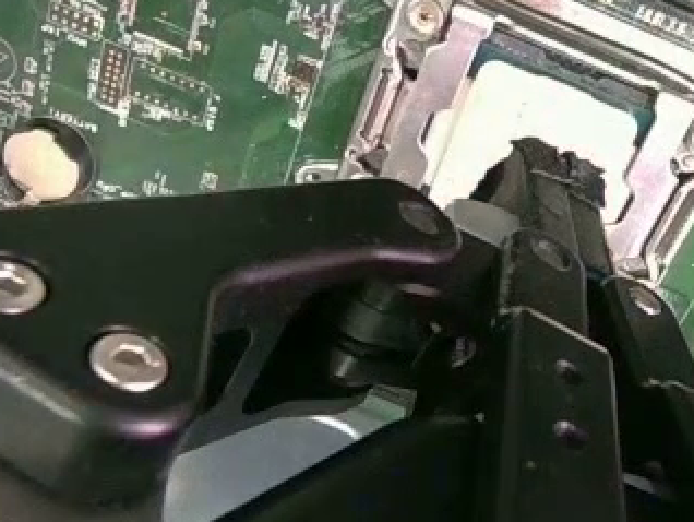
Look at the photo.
(1) please estimate depth for the spot at (164, 357)
Report lengths in metres. Format: JSON
Solution: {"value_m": 0.075}
(2) Let me know the depth of the spot at (25, 311). Report lengths in metres. Format: JSON
Solution: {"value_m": 0.074}
(3) What's the distance from my viewpoint to the socket seen at (424, 73)? Report lengths in metres. Format: JSON
Solution: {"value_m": 0.193}
(4) Along the viewing direction, how far away is the spot at (657, 18)? Report lengths in metres. Format: JSON
Solution: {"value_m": 0.179}
(5) How far does the camera sit from the spot at (160, 418)? Report lengths in metres. Format: JSON
Solution: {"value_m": 0.070}
(6) In terms of distance from the camera, does the spot at (688, 433) exceed the spot at (238, 29)? Format: JSON
Solution: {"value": false}
